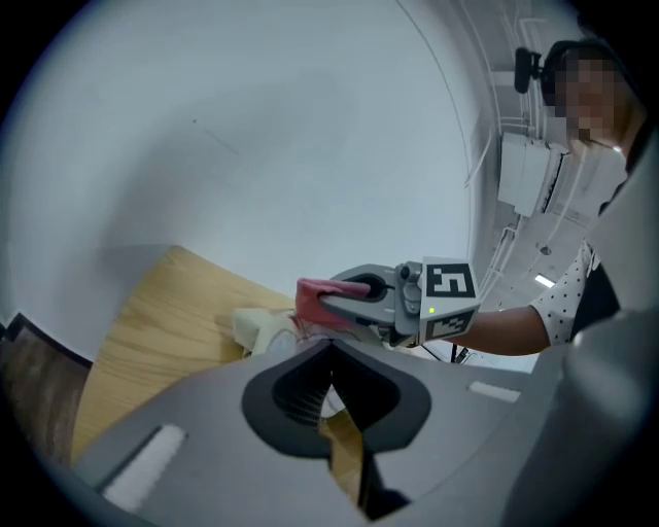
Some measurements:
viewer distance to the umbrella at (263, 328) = 6.7 in
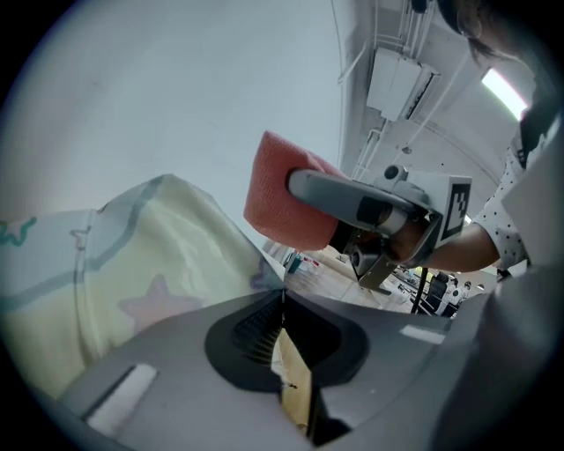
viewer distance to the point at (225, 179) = 16.0 in
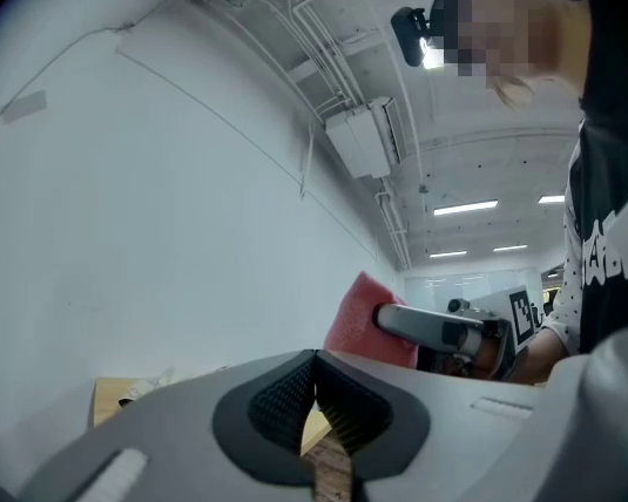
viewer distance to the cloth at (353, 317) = 5.9 in
